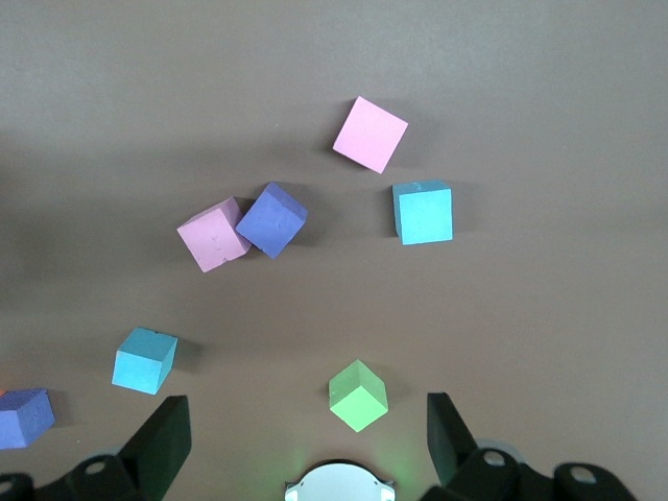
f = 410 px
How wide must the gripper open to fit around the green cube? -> 8.5 centimetres.
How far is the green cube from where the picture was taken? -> 55.3 centimetres.
